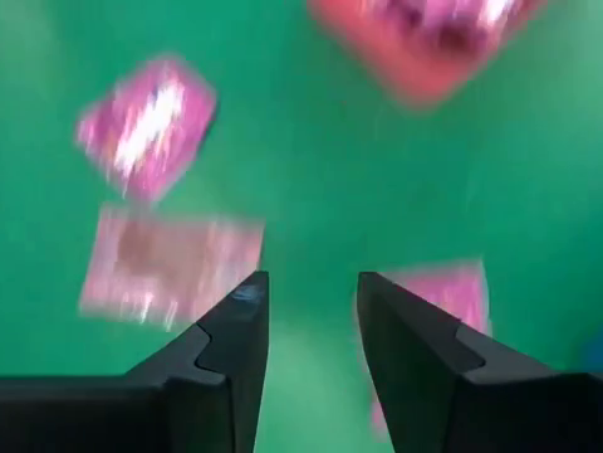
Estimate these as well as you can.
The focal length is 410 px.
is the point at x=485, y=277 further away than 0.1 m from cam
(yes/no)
yes
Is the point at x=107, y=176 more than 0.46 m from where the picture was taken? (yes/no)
no
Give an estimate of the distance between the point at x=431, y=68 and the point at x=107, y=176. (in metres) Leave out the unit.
0.207
